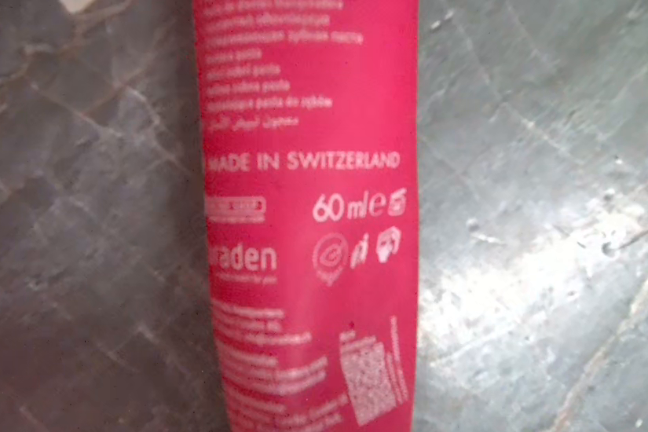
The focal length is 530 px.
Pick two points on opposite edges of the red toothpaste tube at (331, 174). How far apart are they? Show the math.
Real size: about 3.3 cm
Opposite edges: (204, 185), (416, 168)
Apparent size = sqrt((416 - 204)^2 + (185 - 168)^2) = 213 px
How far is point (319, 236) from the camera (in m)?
0.075
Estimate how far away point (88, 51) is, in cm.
9.4
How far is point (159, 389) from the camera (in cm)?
10.2
